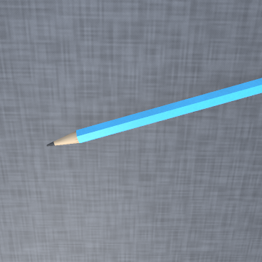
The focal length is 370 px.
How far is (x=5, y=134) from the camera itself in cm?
17.5

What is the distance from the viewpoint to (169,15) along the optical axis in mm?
151

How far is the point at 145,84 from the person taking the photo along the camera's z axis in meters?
0.165

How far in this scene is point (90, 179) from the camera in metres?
0.187

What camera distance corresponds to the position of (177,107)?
0.535 ft

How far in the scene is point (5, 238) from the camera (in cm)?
20.4

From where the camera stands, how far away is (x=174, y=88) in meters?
0.166

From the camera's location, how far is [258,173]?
0.188m
